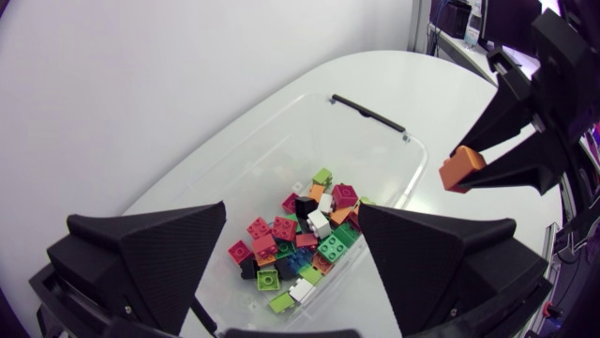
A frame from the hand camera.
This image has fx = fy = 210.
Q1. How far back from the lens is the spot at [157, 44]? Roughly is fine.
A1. 0.32 m

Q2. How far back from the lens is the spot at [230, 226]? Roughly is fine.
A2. 0.29 m

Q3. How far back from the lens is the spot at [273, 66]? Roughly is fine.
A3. 0.57 m

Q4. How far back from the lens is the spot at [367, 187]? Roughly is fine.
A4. 0.33 m

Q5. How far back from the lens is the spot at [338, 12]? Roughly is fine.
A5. 0.62 m

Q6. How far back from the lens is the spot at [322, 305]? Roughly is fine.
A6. 0.13 m

